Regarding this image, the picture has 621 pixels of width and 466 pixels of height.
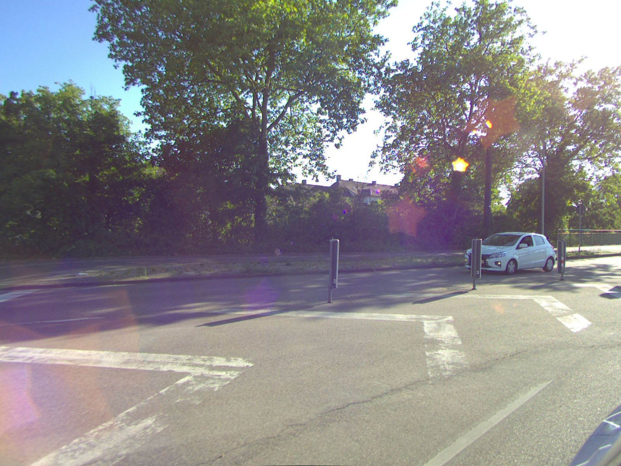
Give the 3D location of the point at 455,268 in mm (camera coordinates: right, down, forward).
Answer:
(5638, 1313, 15021)

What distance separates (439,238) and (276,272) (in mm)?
15028

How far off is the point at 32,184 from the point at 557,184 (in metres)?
34.2

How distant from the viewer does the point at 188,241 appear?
17996 millimetres

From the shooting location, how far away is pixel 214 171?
1801 cm

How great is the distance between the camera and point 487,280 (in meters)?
11.4

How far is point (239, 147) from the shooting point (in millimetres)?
17525

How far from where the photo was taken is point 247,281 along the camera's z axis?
10813mm

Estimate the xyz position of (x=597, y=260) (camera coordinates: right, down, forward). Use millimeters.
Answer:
(13879, 1287, 18797)

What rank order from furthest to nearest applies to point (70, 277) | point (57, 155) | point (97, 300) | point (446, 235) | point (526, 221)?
point (526, 221), point (446, 235), point (57, 155), point (70, 277), point (97, 300)

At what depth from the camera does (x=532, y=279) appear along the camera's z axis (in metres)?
11.8

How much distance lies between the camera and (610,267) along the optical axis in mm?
15487

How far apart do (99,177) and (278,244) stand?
985 centimetres

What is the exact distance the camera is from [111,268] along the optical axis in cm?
1235

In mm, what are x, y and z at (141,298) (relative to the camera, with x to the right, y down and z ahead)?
(-3651, 1349, 8266)

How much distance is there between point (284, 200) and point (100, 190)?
9101 millimetres

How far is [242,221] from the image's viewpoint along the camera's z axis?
2031 cm

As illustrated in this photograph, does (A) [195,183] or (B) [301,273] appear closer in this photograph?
(B) [301,273]

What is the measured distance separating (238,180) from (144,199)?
4.61 m

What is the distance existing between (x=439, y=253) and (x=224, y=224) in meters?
11.0

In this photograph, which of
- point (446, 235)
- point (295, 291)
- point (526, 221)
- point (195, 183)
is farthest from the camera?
point (526, 221)

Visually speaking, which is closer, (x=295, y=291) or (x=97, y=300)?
(x=97, y=300)

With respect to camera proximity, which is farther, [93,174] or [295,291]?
[93,174]
